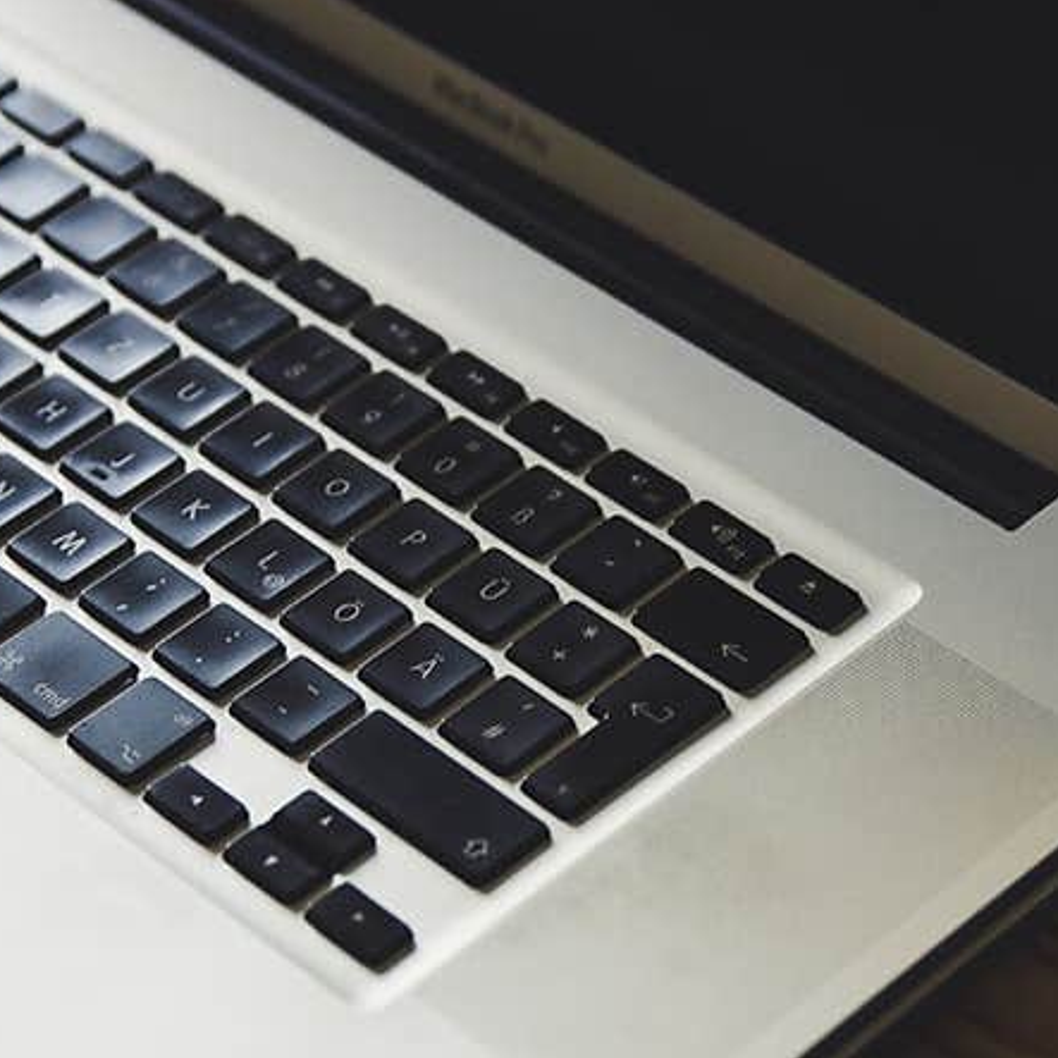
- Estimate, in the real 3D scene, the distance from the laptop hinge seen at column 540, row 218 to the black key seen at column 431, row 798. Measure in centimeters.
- 14.9 cm
